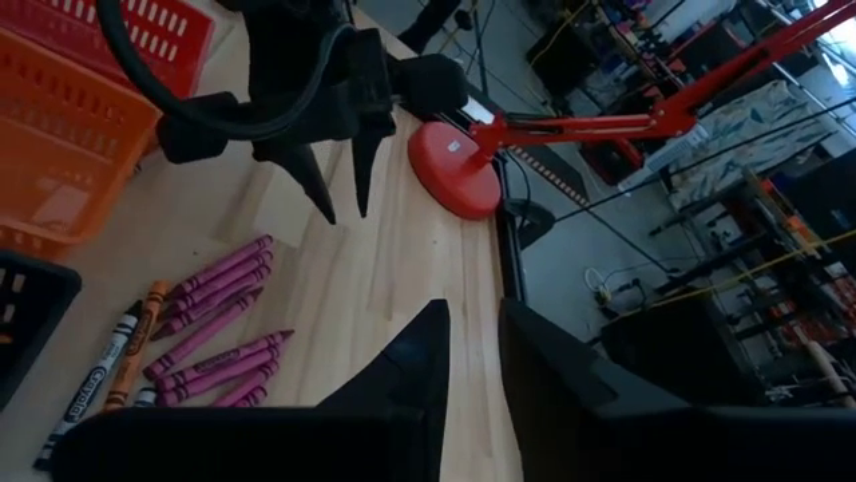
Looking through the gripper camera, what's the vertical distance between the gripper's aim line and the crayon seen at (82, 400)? down by 9.3 cm
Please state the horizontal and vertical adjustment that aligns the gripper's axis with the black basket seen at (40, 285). left by 19.0 cm, down by 3.1 cm
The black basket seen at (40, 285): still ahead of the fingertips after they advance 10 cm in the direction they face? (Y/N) N
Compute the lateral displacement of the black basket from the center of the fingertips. left by 19.0 cm
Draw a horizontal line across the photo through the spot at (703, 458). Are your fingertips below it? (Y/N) N
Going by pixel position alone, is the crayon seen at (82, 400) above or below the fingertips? below
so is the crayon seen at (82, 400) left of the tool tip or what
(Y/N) Y
